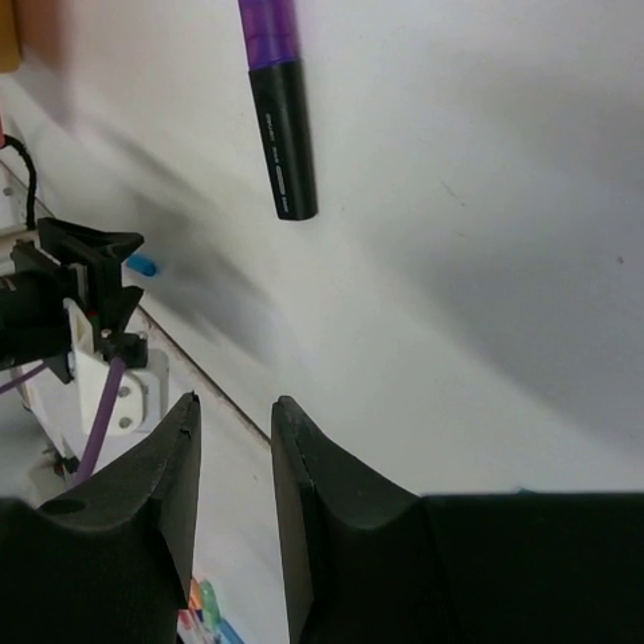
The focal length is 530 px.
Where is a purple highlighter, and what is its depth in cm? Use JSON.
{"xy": [277, 77], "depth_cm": 23.8}
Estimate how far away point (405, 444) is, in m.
0.279
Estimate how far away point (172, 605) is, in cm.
8.9
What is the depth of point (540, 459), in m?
0.219
